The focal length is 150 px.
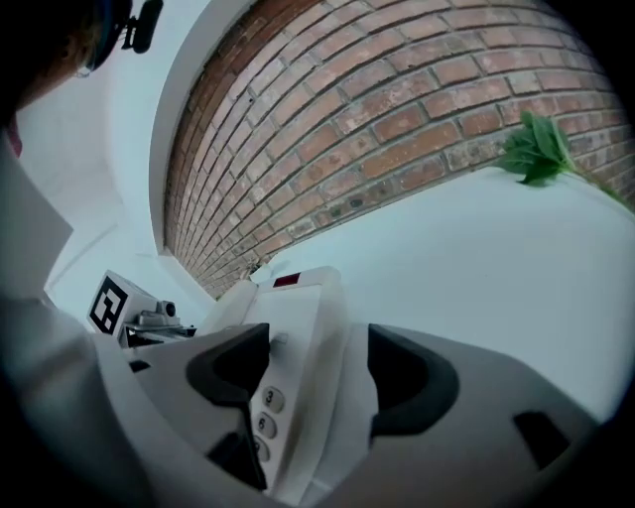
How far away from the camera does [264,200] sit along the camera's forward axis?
18.02 inches

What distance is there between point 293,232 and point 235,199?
258 millimetres

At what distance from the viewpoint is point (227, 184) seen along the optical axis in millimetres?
471

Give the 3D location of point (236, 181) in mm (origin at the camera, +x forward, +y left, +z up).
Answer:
(450, 274, 243)

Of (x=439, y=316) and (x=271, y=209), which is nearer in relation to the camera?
(x=439, y=316)

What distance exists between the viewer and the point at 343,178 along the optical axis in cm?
33.4

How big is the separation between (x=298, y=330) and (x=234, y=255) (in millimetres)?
762

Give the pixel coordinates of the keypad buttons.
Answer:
[265,401]

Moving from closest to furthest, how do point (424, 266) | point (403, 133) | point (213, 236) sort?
point (424, 266) → point (403, 133) → point (213, 236)

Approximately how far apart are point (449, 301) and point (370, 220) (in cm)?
24.8

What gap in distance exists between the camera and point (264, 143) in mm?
343

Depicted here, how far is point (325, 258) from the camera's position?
0.312m

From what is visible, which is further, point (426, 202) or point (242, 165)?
point (242, 165)

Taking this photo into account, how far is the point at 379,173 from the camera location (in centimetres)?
29.7

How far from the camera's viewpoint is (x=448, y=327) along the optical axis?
3.36 inches

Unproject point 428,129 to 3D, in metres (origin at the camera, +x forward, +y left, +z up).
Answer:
(0.205, -0.221, 0.243)

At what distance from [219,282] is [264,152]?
1110 mm

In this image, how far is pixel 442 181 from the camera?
250 mm
